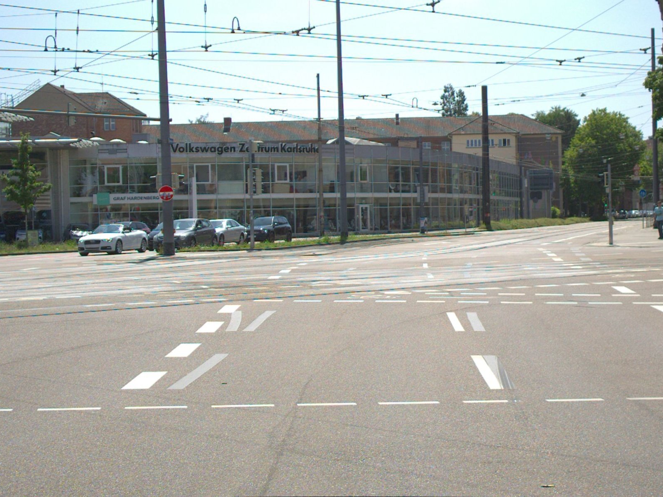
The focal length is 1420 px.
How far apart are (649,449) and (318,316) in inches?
458

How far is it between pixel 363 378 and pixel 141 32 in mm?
17515

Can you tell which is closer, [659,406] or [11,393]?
[659,406]

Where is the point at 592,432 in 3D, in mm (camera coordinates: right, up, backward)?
(1898, -1332, -10321)

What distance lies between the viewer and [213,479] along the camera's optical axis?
27.8 feet

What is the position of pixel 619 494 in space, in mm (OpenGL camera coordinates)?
(1627, -1384, -8024)

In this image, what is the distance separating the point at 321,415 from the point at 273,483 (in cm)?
298

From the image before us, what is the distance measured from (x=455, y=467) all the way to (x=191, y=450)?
5.89 ft

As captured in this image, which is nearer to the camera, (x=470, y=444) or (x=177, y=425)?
(x=470, y=444)

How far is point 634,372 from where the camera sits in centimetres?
1435

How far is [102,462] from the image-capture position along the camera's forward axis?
9063 millimetres

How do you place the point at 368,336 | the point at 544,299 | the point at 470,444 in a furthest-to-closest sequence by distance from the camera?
1. the point at 544,299
2. the point at 368,336
3. the point at 470,444

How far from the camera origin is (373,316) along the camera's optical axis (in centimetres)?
2100

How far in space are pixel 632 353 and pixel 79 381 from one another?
20.8 feet

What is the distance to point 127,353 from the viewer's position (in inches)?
642

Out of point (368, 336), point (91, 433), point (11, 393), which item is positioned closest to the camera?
point (91, 433)

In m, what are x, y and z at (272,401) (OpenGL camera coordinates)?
(-0.50, -1.30, -12.12)

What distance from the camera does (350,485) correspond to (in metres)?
8.28

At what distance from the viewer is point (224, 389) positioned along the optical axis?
13.0m

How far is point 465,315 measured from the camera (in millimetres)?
21309

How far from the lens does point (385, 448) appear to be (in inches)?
378

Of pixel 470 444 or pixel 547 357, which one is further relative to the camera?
pixel 547 357

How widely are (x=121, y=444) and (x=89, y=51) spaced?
24137 millimetres
